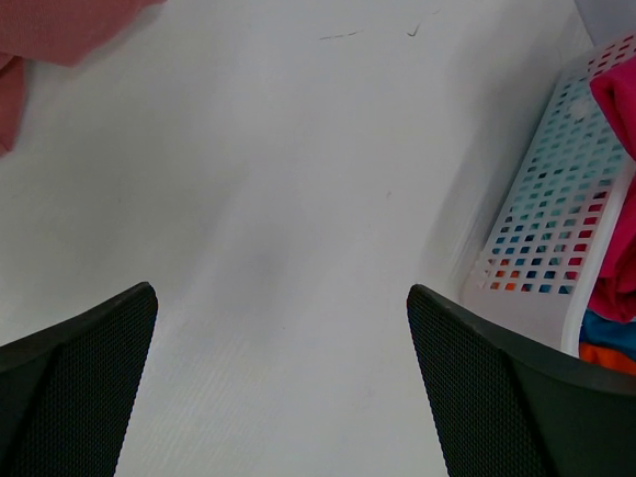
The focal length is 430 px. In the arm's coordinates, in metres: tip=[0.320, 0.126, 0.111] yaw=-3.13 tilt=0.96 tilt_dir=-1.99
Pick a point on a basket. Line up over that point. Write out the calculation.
Basket: pixel (532, 279)
Where the gripper would land: (188, 268)
Error right in the picture: about 0.226 m
Error up in the picture: about -0.013 m
Picture right, in the arm's axes = (cos(yaw), sin(yaw)) = (cos(-3.13), sin(-3.13)) = (-1.000, -0.012)
Picture up, in the arm's axes = (-sin(yaw), cos(yaw)) = (0.012, -1.000)
Move = error right * picture right + error up * picture up = 0.226 * (-1.000, -0.012) + (-0.013) * (0.012, -1.000) = (-0.226, 0.010) m
Goal = tip + move = (0.320, 0.126) + (-0.226, 0.010) = (0.094, 0.136) m
Distance to move = sqrt((-0.226)^2 + 0.010^2) = 0.226 m
Lined up to begin with (within 0.02 m)? 0.226 >= 0.02, so no
